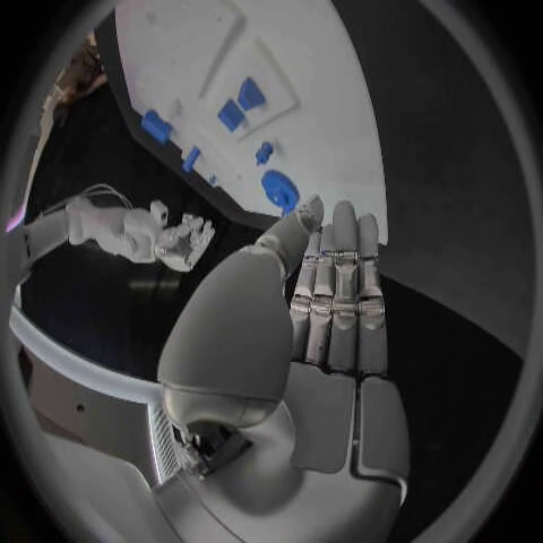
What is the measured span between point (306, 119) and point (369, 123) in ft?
0.170

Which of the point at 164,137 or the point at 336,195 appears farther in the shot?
the point at 164,137

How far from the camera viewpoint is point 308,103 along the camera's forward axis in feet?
0.291

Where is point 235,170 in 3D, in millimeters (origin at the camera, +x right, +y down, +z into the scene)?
(-67, -146, 247)

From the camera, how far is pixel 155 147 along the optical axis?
0.408 metres

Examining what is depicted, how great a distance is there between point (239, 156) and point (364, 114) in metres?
0.184

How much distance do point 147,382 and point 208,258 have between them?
135.2cm

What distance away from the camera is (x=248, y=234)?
1079 millimetres

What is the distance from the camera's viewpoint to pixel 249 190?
296 millimetres

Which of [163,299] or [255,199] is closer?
[255,199]

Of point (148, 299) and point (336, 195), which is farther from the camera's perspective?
point (148, 299)

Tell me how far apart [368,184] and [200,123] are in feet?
0.747

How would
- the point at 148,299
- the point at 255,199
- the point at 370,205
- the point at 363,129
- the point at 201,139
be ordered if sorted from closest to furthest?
the point at 363,129 → the point at 370,205 → the point at 201,139 → the point at 255,199 → the point at 148,299

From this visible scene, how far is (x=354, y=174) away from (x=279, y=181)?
0.096m

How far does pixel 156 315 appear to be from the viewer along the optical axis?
3.742 feet

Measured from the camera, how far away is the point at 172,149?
0.370 m

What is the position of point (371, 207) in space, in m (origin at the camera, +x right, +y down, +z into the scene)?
(0.106, -0.056, 0.141)

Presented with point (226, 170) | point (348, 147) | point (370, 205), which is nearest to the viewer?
point (348, 147)

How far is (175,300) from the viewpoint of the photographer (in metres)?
1.220

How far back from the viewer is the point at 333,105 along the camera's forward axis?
8.0 centimetres

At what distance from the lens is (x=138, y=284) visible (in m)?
0.962

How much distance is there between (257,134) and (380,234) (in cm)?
17.7

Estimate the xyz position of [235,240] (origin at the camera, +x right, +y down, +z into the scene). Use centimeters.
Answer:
(-29.4, -20.1, 117.9)
